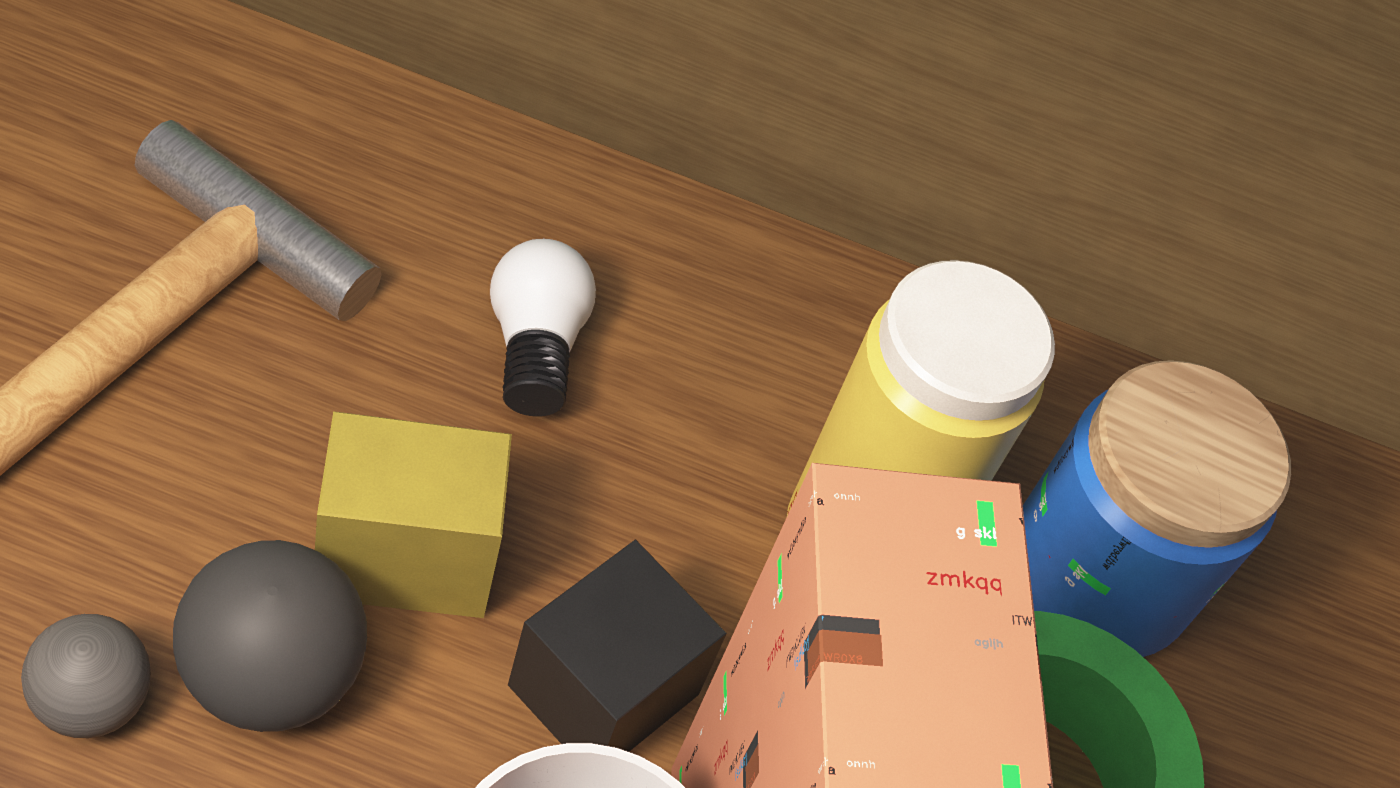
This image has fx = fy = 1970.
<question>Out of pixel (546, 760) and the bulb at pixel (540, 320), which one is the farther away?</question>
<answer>bulb at pixel (540, 320)</answer>
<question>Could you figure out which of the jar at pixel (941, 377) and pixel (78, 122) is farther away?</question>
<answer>pixel (78, 122)</answer>
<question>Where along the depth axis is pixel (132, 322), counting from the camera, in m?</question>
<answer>0.763</answer>
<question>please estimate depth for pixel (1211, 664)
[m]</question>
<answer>0.801</answer>
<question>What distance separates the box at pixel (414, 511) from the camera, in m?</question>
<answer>0.695</answer>
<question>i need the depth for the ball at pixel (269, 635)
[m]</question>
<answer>0.660</answer>
